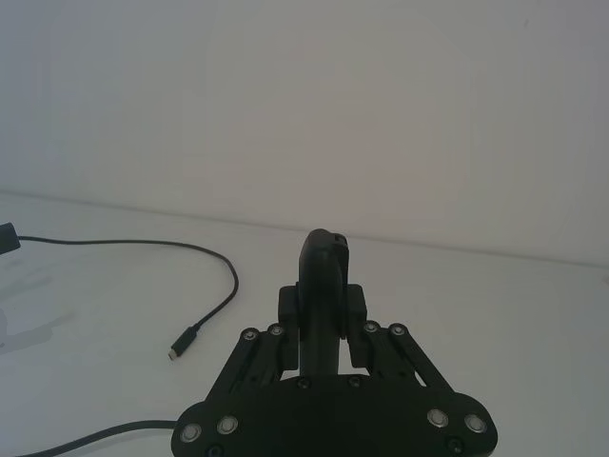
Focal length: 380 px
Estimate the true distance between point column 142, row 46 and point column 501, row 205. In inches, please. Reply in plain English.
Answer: Taking depth into account, point column 142, row 46 and point column 501, row 205 are 21.2 inches apart.
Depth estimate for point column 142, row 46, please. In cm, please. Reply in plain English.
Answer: Seen from the camera, point column 142, row 46 lies at a depth of 51.4 centimeters.
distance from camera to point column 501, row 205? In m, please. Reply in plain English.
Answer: The camera is separated from point column 501, row 205 by 0.500 meters.
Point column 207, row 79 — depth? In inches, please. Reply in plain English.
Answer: In camera coordinates, point column 207, row 79 has a depth of 20.2 inches.
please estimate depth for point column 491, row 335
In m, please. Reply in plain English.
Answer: The z-distance from the camera to point column 491, row 335 is 0.350 meters.
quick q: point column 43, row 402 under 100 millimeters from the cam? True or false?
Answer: False.
